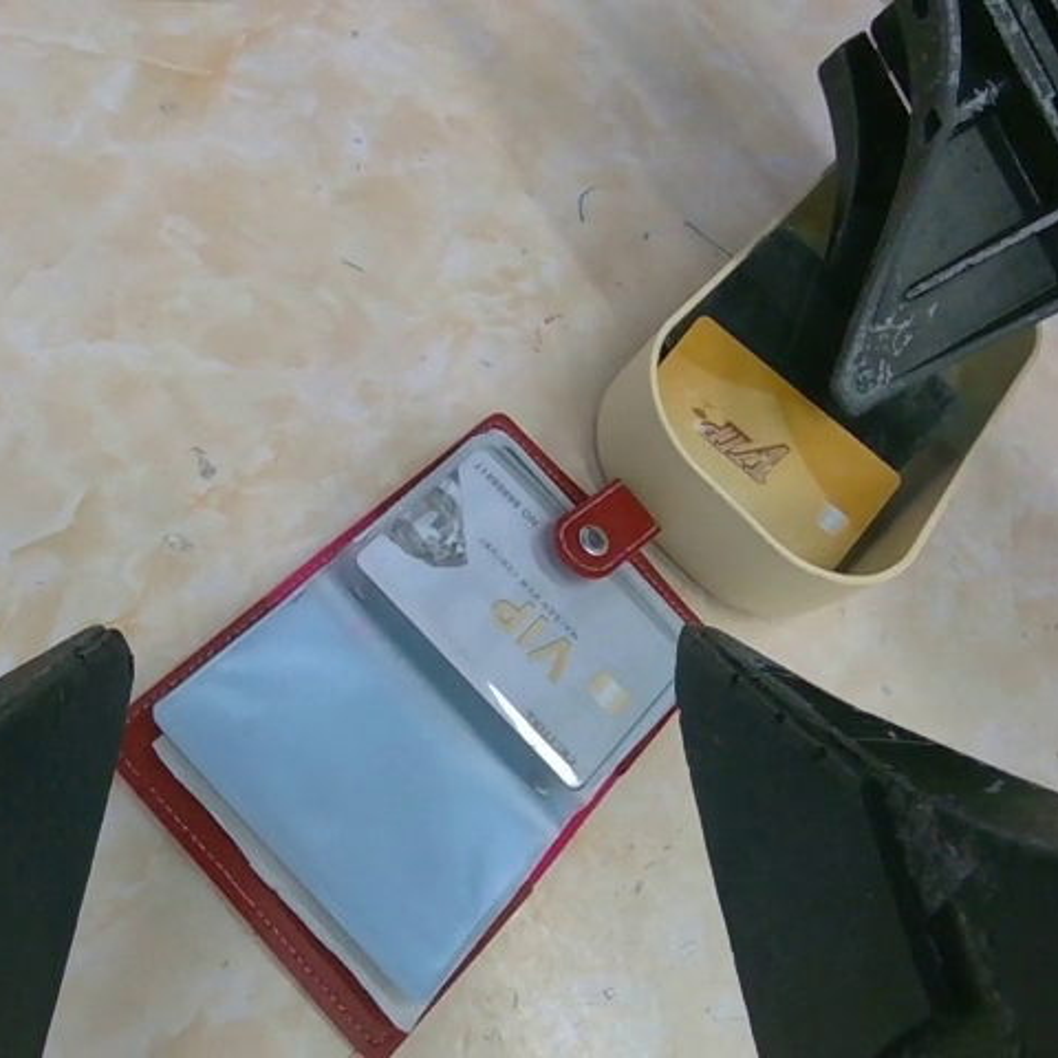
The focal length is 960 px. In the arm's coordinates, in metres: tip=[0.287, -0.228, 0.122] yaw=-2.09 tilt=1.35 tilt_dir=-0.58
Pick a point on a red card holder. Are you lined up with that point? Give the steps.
Red card holder: pixel (397, 772)
Going straight down, the gripper lands at: (293, 783)
Gap right in the image ≈ 0.027 m
Gap up in the image ≈ 0.005 m
Image right, in the arm's axes = (cos(yaw), sin(yaw)) = (cos(-2.09), sin(-2.09)) = (-0.496, -0.868)
Image up, in the arm's axes = (-sin(yaw), cos(yaw)) = (0.868, -0.496)
Move = gap right × image right + gap up × image up = 0.027 × (-0.496, -0.868) + 0.005 × (0.868, -0.496) = (-0.009, -0.026) m
New position = tip + move = (0.287, -0.228) + (-0.009, -0.026) = (0.278, -0.254) m
Distance to move = √((-0.009)² + (-0.026)²) = 0.028 m
Lined up (within 0.02 m)? 0.028 ≥ 0.02, so no
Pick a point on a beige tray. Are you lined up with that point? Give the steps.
Beige tray: pixel (752, 563)
Going straight down, the gripper lands at: (293, 783)
Gap right in the image ≈ 0.128 m
Gap up in the image ≈ 0.066 m
Image right, in the arm's axes = (cos(yaw), sin(yaw)) = (cos(-2.09), sin(-2.09)) = (-0.496, -0.868)
Image up, in the arm's axes = (-sin(yaw), cos(yaw)) = (0.868, -0.496)
Move = gap right × image right + gap up × image up = 0.128 × (-0.496, -0.868) + 0.066 × (0.868, -0.496) = (-0.006, -0.144) m
New position = tip + move = (0.287, -0.228) + (-0.006, -0.144) = (0.281, -0.372) m
Distance to move = √((-0.006)² + (-0.144)²) = 0.144 m
Lined up (within 0.02 m)? 0.144 ≥ 0.02, so no
